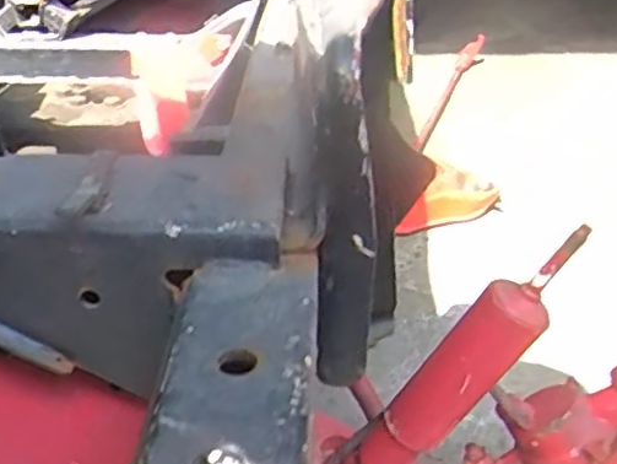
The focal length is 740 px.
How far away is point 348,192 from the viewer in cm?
30.9

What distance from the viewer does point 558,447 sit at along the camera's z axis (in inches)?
26.88

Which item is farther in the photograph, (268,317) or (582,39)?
(582,39)

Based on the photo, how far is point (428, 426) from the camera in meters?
0.536

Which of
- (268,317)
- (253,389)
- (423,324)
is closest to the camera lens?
(253,389)

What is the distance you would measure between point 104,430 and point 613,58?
8.619ft

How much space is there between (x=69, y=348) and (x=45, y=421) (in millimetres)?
49

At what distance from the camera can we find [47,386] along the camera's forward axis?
0.347 metres

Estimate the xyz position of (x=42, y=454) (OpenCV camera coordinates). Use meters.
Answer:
(-0.126, 0.106, 0.345)

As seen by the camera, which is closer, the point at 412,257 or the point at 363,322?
the point at 363,322

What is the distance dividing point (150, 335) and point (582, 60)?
2.556 metres

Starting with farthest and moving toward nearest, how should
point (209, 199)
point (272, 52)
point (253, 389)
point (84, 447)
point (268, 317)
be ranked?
point (272, 52) > point (84, 447) > point (209, 199) > point (268, 317) > point (253, 389)

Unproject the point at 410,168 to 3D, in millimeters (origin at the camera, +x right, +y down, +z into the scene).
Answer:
(68, -42, 498)

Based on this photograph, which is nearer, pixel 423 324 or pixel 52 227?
pixel 52 227

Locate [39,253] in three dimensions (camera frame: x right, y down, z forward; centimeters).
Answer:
(-11.1, 0.9, 30.1)

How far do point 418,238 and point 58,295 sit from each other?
1.230m

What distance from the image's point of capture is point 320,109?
11.89 inches

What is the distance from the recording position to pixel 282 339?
0.265 metres

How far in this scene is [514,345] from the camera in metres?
0.493

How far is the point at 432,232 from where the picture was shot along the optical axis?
1.582 meters

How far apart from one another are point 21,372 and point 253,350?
14.9cm

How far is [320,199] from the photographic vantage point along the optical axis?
31.6 centimetres

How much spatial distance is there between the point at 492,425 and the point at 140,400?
829mm
